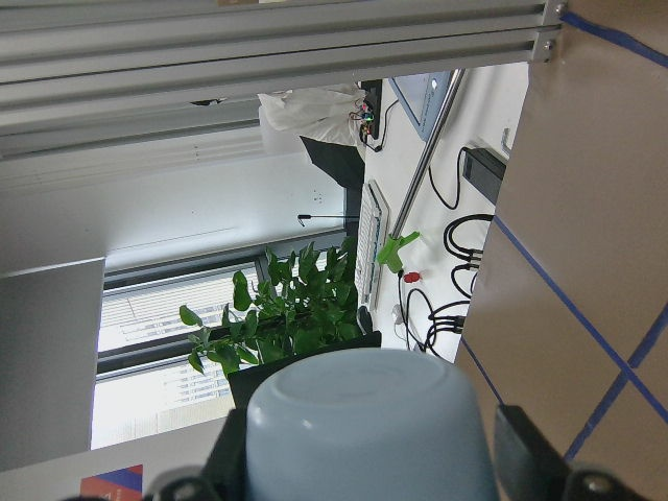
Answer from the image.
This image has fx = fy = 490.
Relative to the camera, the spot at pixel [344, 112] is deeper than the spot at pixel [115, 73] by one hundred twenty centimetres.
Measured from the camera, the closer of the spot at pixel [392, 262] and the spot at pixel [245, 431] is the spot at pixel [245, 431].
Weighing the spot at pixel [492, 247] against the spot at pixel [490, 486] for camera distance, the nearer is the spot at pixel [490, 486].
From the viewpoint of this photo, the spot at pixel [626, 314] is forty-three centimetres away.
